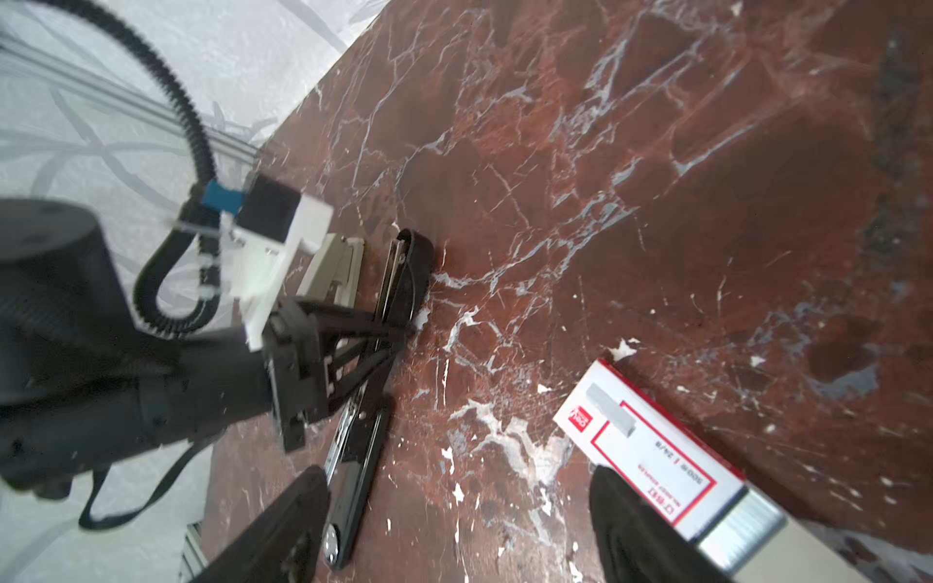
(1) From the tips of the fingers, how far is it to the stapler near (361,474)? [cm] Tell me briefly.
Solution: That's about 22.4 cm.
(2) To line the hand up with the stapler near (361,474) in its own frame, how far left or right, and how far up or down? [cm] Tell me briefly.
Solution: You'd move 7.7 cm to the left and 16.9 cm down.
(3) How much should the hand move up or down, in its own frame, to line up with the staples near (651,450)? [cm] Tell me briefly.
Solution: You'd move 3.7 cm down.
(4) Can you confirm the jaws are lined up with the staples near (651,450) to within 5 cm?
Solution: no
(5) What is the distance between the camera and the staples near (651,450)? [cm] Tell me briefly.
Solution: The staples near (651,450) sit about 14.7 cm away.
